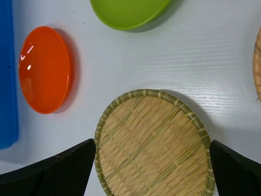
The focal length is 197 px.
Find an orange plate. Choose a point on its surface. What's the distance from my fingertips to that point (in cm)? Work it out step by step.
Where the fingertips would meet: at (151, 143), depth ≈ 14.9 cm
Orange plate: at (46, 70), depth ≈ 35.4 cm
Forward = object depth - fingertip depth = 35.4 - 14.9 = 20.5 cm
Right of the fingertips ≈ -20.1 cm
Down from the fingertips ≈ -10.7 cm
Distance = sqrt(forward^2 + right^2 + down^2) = sqrt(20.5^2 + (-20.1)^2 + (-10.7)^2) = 30.6 cm
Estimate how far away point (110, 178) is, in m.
0.28
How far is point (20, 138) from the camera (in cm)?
43.1
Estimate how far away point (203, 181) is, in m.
0.21
